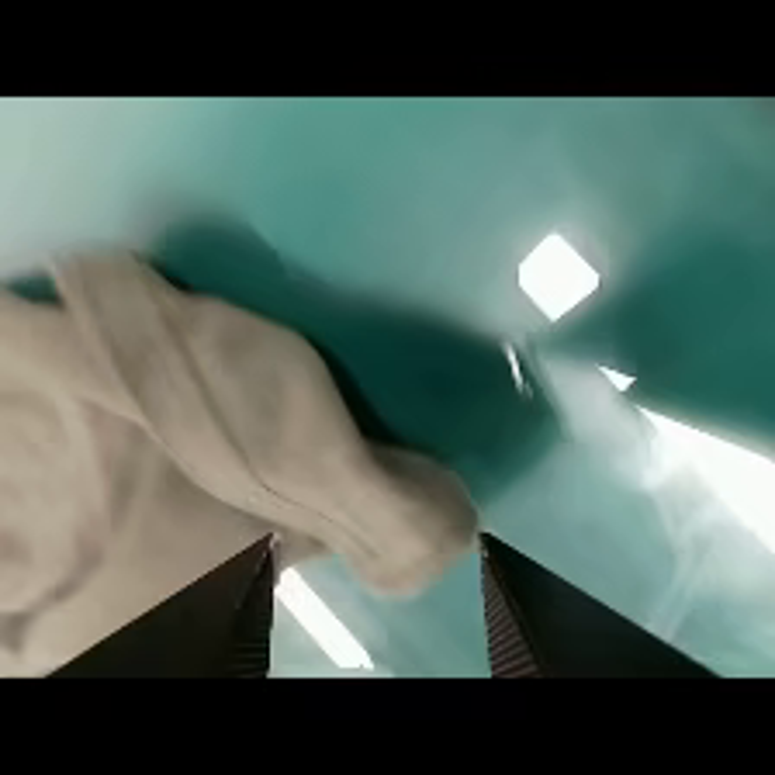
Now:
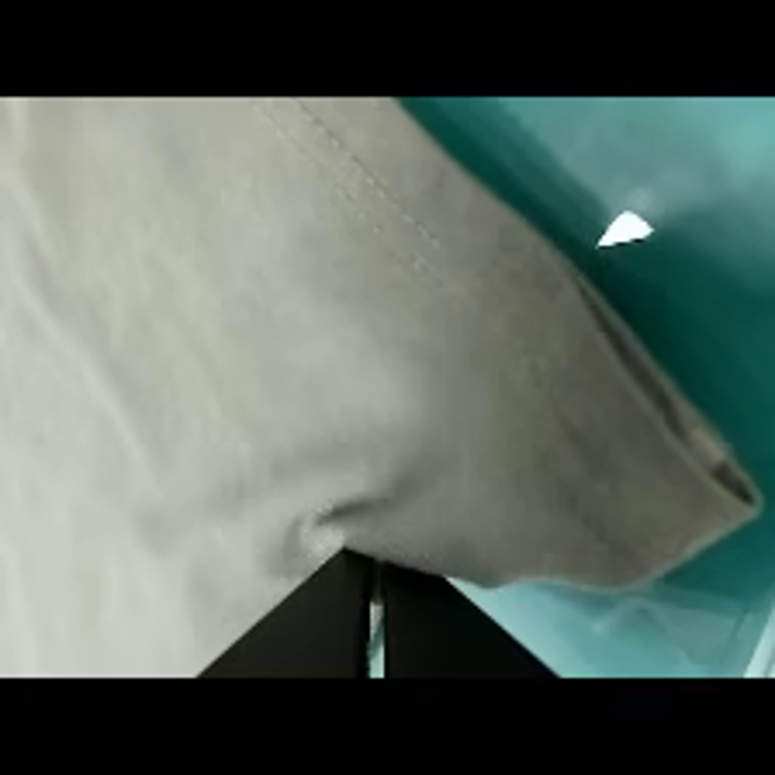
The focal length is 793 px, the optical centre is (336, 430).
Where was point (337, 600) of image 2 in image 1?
on the gripper
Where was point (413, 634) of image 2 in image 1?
on the gripper
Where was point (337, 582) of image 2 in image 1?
on the gripper
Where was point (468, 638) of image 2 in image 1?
on the gripper
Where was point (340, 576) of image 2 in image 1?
on the gripper
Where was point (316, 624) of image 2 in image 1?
on the gripper
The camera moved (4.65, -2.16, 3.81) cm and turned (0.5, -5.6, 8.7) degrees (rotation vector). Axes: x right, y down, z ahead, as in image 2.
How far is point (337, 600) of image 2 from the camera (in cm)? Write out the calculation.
In image 1: it moves with the camera, so can't triangulate
Depth ≈ 13.0 cm
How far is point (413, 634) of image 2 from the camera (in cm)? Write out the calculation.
In image 1: it moves with the camera, so can't triangulate
Depth ≈ 11.9 cm
